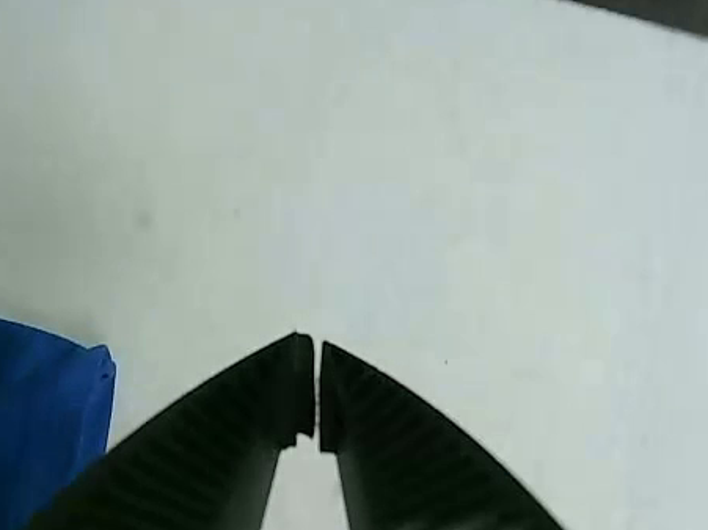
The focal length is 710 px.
The range from the camera to the point at (10,135) is 0.30 meters.
Measured from the camera, the point at (223,203) is 0.30 meters away.
The distance from the point at (675,22) to the point at (176,383) is 1.09 meters.
In this image, the depth of the point at (675,22) is roughly 1.11 meters.
